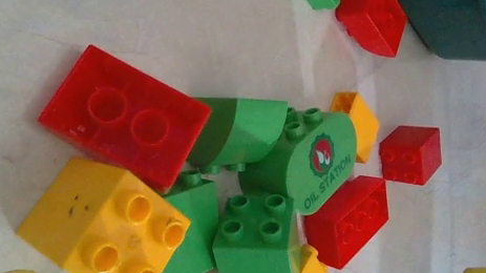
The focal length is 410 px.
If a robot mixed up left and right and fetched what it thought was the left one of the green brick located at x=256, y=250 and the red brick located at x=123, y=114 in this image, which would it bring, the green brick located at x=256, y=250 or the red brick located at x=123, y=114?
The green brick.
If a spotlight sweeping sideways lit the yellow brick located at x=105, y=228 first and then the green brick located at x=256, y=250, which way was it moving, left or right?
Right.
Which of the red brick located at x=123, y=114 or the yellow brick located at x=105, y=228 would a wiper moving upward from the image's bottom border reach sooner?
The yellow brick.
